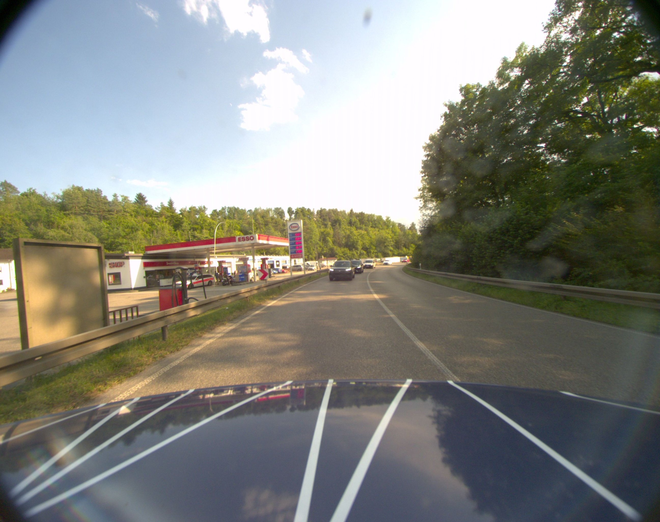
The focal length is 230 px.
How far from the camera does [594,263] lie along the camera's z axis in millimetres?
8960

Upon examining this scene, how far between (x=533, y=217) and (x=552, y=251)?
9.33 feet

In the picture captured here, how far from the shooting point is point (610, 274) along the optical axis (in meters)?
7.04

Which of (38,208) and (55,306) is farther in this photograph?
(38,208)

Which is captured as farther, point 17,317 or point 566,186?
point 566,186

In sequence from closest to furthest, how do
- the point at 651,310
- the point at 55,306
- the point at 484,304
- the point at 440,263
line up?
the point at 55,306 → the point at 651,310 → the point at 484,304 → the point at 440,263

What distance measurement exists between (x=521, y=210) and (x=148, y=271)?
36.4 metres

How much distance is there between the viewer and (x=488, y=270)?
39.7 ft

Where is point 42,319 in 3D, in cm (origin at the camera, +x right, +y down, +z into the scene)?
(-456, 88, 366)

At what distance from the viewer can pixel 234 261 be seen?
4510 cm

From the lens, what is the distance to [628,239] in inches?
277

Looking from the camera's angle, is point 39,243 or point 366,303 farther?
point 39,243

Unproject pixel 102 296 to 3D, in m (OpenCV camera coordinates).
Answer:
(-4.49, 0.63, 4.55)

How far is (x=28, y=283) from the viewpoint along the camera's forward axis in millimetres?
3524

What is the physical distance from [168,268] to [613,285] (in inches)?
1537

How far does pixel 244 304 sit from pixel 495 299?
31.7ft

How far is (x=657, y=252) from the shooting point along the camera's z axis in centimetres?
651

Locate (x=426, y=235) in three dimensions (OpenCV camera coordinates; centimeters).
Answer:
(1174, -345, 2849)

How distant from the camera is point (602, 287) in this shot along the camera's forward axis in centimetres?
674

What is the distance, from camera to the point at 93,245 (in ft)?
195

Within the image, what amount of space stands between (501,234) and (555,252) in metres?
2.41

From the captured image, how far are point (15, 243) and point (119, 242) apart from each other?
19.7 m

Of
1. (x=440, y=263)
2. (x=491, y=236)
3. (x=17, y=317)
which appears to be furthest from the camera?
(x=440, y=263)
